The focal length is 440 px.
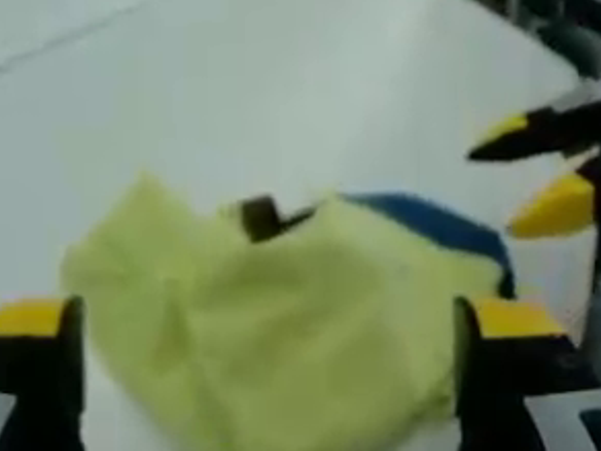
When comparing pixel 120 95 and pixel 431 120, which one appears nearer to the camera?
pixel 120 95

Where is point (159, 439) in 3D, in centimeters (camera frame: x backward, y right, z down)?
(-21.8, -7.4, 12.6)

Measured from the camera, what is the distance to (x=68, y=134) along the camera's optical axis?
308mm

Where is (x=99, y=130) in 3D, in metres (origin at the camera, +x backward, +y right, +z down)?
(-0.319, -0.161, -0.071)

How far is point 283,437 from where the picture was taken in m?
0.193

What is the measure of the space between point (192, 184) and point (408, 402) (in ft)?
0.700

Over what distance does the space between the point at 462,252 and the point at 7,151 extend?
348 millimetres

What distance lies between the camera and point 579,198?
19.6cm

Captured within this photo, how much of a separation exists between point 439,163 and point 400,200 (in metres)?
0.108

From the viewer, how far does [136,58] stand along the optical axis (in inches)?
14.77

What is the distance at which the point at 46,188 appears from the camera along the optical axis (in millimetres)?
278

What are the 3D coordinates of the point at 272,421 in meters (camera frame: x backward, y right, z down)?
(-0.196, -0.011, 0.095)

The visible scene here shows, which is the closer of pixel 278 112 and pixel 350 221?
pixel 350 221

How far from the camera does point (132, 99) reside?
346 millimetres

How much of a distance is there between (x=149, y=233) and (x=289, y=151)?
5.58 inches

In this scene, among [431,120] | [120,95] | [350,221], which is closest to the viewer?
[350,221]

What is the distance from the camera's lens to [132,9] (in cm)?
41.4

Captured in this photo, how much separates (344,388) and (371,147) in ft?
0.788

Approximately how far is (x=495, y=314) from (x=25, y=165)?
1.038 ft

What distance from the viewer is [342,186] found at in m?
0.358

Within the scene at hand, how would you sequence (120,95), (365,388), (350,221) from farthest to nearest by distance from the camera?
(120,95), (350,221), (365,388)

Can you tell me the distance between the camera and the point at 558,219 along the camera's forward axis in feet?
0.664

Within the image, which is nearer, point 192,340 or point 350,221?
point 192,340
